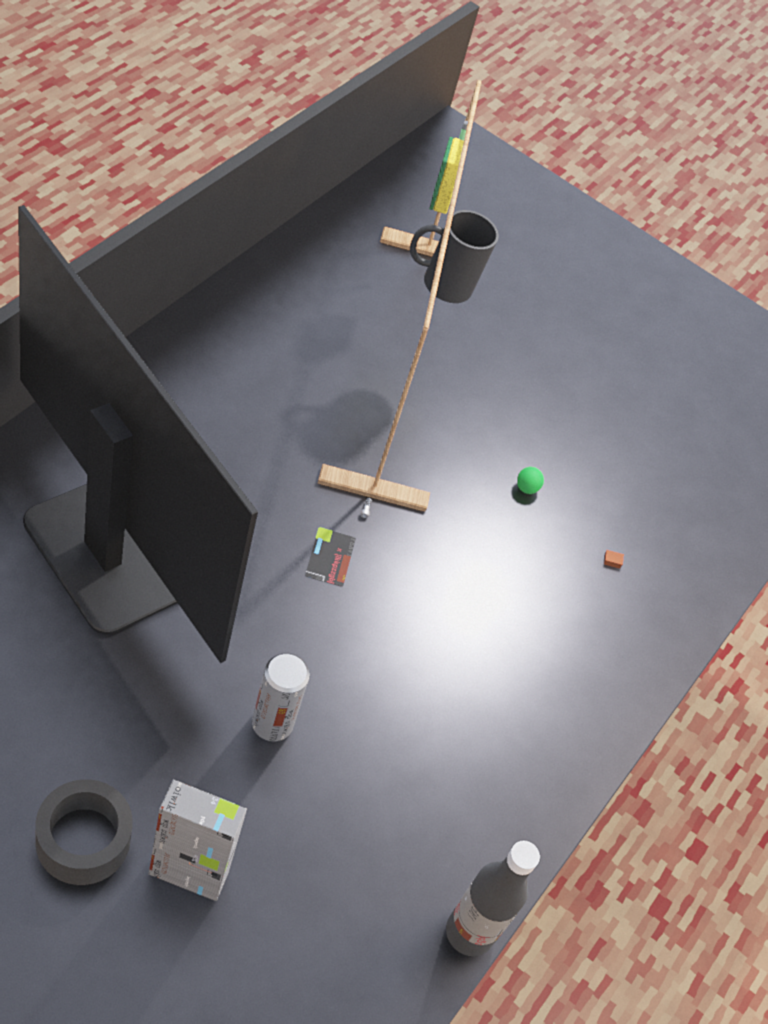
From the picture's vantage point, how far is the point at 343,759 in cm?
172.6

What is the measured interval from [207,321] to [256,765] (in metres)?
0.74

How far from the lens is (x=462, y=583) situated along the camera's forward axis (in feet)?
6.30

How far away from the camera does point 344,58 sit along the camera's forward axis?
162.72 inches

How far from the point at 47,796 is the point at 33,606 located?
0.29 meters

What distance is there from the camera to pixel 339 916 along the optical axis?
1607 mm

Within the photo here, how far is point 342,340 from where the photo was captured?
2.15 meters

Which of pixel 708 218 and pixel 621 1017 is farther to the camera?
pixel 708 218

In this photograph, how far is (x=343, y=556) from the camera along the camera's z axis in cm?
190.6

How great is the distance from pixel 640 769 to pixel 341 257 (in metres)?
1.30

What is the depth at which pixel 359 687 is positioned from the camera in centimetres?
179.1

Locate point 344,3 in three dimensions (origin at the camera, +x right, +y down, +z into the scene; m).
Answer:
(-0.123, -1.577, 4.298)

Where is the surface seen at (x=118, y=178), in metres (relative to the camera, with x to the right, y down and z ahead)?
(-0.697, -0.875, 3.635)

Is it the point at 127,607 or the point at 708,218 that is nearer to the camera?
the point at 127,607

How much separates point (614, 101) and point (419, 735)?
3027 mm

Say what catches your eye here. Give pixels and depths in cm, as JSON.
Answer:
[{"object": "card", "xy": [330, 557], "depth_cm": 190.1}, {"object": "block", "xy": [613, 559], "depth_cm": 198.5}]

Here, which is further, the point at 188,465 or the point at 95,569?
the point at 95,569

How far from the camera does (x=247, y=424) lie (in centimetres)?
201.1
